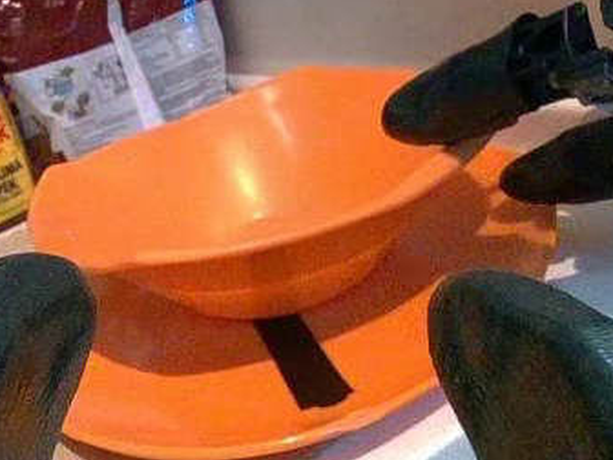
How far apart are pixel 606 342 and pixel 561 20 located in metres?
0.139

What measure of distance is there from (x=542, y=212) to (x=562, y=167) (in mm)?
43

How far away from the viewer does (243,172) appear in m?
0.358

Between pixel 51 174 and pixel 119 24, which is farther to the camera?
pixel 119 24

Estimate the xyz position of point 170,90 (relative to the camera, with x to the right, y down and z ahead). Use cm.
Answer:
(-9.3, -9.5, 50.1)

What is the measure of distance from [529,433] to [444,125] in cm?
16.2

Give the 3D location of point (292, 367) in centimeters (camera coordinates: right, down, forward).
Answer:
(-0.5, 4.5, 24.4)

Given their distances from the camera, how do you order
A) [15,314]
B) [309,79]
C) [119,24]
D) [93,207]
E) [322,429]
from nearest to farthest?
[15,314] < [322,429] < [93,207] < [309,79] < [119,24]

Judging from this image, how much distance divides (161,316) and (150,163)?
0.286ft

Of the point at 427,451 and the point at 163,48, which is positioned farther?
the point at 163,48

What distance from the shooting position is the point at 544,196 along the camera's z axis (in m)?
0.256

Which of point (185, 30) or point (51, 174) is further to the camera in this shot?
point (185, 30)

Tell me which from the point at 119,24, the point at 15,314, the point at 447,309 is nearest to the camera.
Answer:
the point at 15,314

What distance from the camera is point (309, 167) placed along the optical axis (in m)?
0.353

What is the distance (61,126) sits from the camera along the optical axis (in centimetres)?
46.9

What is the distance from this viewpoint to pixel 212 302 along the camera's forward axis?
0.245m

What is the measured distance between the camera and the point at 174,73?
50.0 cm

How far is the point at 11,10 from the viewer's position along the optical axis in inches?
17.73

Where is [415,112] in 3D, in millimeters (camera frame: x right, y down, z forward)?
(33, -37, 242)

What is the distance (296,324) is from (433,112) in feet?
0.285

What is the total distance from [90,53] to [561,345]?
1.425 ft

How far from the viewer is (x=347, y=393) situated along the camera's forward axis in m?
0.224

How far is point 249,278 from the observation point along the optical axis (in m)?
0.227
